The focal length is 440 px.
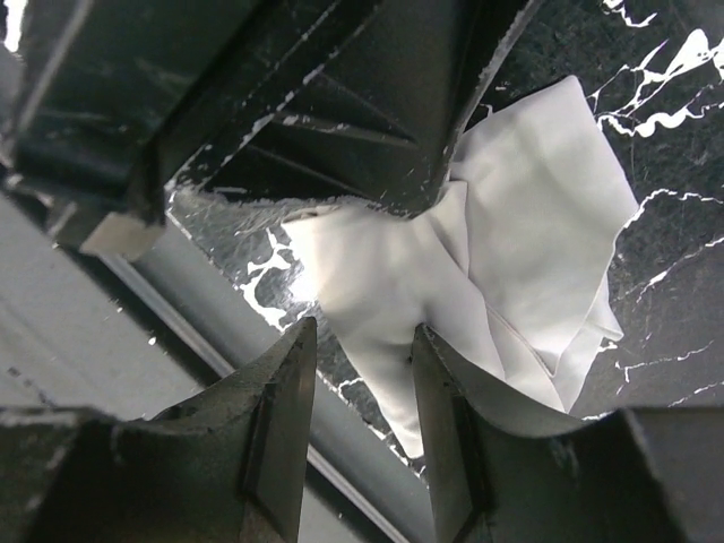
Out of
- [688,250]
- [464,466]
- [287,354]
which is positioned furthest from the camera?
[688,250]

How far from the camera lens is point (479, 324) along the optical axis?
0.144 metres

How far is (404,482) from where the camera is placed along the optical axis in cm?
18.9

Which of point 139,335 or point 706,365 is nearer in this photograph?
point 706,365

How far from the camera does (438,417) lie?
0.331ft

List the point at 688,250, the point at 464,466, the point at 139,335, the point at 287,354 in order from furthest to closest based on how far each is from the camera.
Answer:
1. the point at 139,335
2. the point at 688,250
3. the point at 287,354
4. the point at 464,466

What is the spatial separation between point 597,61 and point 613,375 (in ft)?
0.343

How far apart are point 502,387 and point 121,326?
0.498 feet

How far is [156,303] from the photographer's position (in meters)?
0.180

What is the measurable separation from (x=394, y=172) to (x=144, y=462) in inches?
3.25

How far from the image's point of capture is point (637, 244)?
141 millimetres

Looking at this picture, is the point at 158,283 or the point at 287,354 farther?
the point at 158,283

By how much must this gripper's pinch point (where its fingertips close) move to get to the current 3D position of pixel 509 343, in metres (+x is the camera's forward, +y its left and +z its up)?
(0.003, -0.051, -0.004)

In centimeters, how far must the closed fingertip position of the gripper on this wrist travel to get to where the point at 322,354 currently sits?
2.8

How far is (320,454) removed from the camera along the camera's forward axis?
0.193 metres

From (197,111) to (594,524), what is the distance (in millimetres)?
63

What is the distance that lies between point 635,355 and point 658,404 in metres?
0.023

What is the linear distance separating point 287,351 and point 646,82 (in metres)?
0.125

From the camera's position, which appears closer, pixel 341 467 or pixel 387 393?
pixel 387 393

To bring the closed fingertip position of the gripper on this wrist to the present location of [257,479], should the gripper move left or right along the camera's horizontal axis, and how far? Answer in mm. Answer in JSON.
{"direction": "left", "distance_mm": 17}

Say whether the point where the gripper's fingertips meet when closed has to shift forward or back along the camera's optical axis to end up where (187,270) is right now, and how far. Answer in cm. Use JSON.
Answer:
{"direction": "forward", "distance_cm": 2.3}

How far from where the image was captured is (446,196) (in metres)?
0.134

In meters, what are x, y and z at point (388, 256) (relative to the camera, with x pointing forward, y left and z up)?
(0.139, -0.007, 0.006)

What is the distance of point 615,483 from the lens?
0.118 ft

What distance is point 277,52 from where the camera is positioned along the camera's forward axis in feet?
0.171

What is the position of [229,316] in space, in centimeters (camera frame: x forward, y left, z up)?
(17.6, 5.5, -1.6)

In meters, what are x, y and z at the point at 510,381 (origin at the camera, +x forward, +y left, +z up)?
(0.154, -0.050, -0.037)
